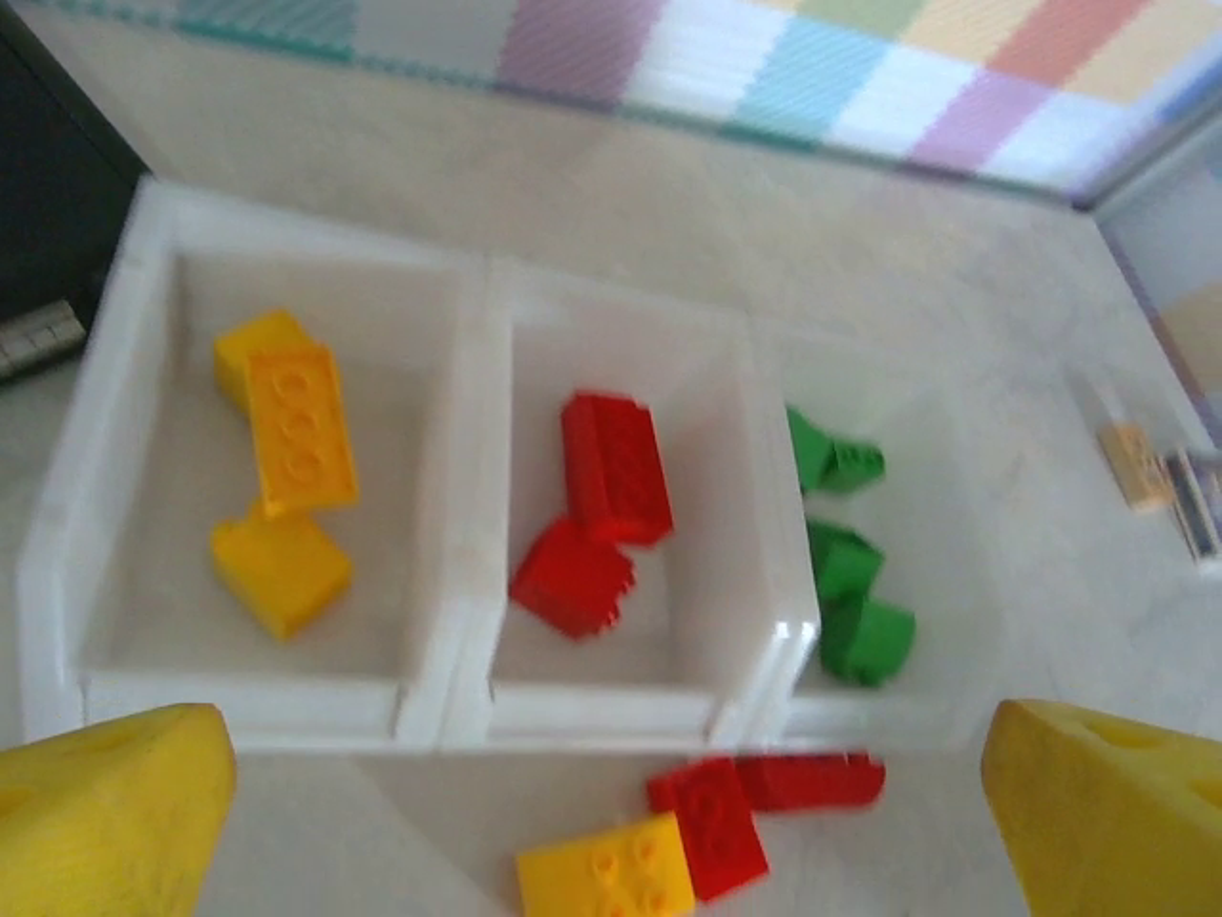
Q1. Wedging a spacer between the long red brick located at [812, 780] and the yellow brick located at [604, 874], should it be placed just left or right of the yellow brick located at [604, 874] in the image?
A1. right

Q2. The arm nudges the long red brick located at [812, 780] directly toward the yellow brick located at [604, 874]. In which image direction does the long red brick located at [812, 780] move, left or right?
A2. left

